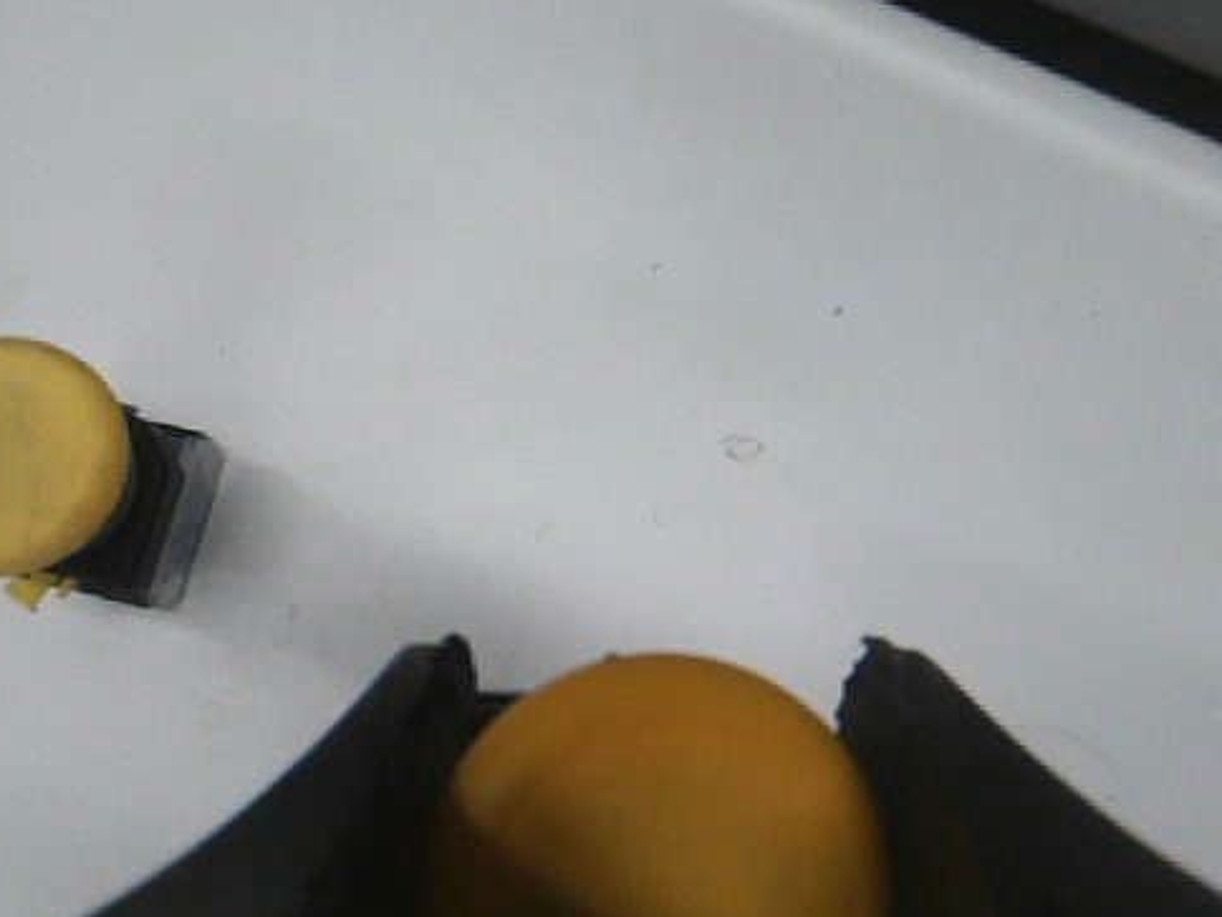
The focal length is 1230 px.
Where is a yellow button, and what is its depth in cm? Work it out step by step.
Location: (3, 440)
Edge pixels: (0, 337), (0, 574)
Size in pixels = 574 - 337 = 237 px
Physical size ≈ 3.8 cm
Depth = focal length · physical size / size in pixels = 1230 · 3.8 / 237 = 19.7 cm
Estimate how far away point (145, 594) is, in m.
0.24
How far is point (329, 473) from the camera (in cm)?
27.3
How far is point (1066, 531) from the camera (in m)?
0.29
